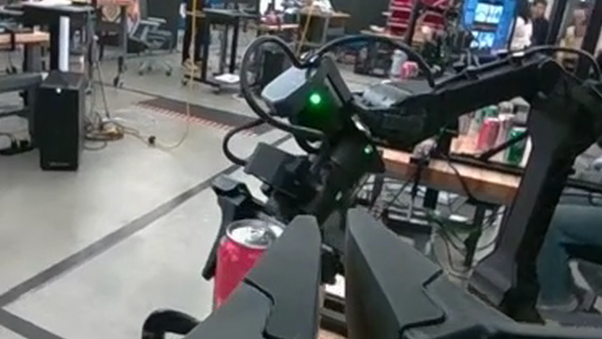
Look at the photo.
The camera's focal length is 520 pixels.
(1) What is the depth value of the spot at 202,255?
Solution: Roughly 8.8 ft
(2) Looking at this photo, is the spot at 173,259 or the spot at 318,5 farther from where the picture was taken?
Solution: The spot at 318,5
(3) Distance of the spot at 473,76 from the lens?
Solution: Roughly 1.9 ft
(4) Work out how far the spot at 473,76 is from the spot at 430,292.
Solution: Roughly 1.8 ft
